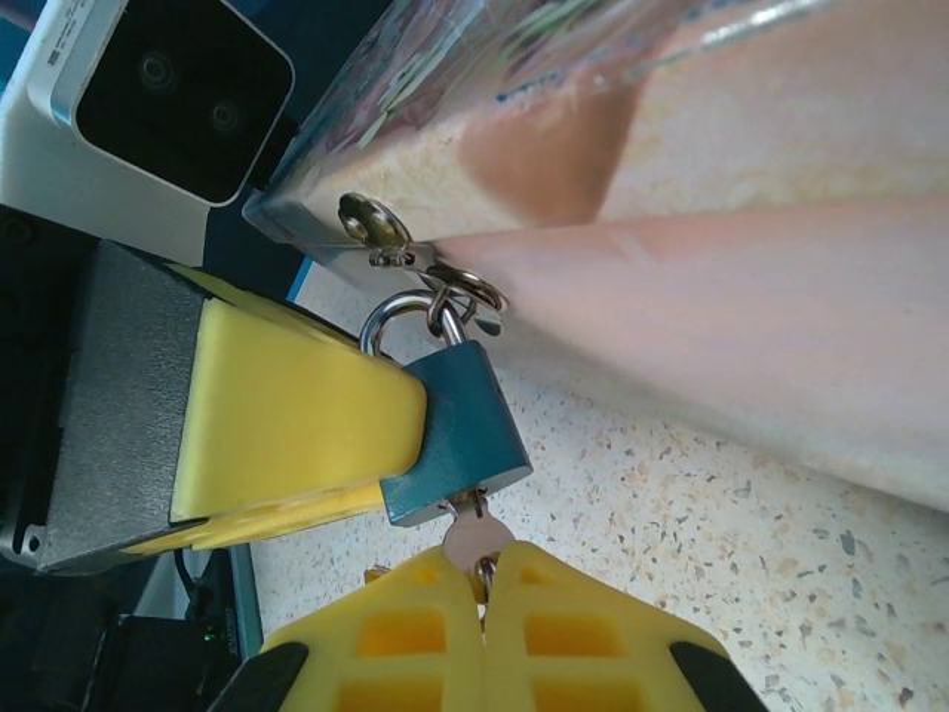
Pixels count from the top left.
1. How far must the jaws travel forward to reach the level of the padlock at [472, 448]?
0.008 m
